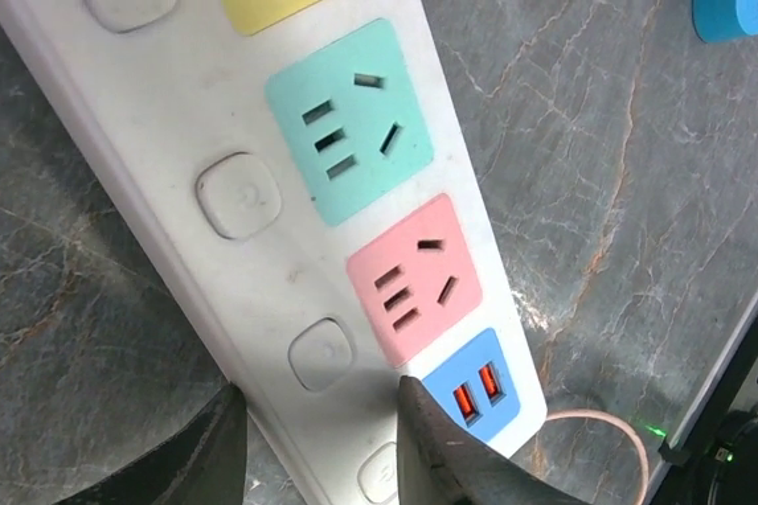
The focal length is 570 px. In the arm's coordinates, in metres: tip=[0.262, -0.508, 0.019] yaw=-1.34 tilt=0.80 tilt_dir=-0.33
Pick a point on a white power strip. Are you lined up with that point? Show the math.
White power strip: at (255, 111)
Spot straight below the gripper: (318, 390)
Offset right in the image ≈ -0.019 m
Offset up in the image ≈ 0.066 m
Image right, in the arm's axes = (cos(yaw), sin(yaw)) = (cos(-1.34), sin(-1.34)) = (0.229, -0.973)
Image up, in the arm's axes = (-sin(yaw), cos(yaw)) = (0.973, 0.229)
Move = offset right × image right + offset up × image up = -0.019 × (0.229, -0.973) + 0.066 × (0.973, 0.229) = (0.060, 0.034) m
New position = tip + move = (0.262, -0.508) + (0.060, 0.034) = (0.322, -0.474) m
Distance to move = √(0.060² + 0.034²) = 0.069 m
Lined up (within 0.02 m)? 0.069 ≥ 0.02, so no
